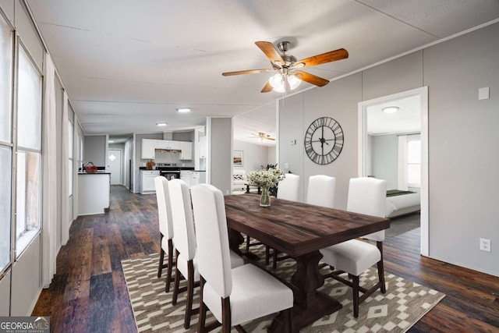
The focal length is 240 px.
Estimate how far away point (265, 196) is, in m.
2.46
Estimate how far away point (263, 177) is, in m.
2.32
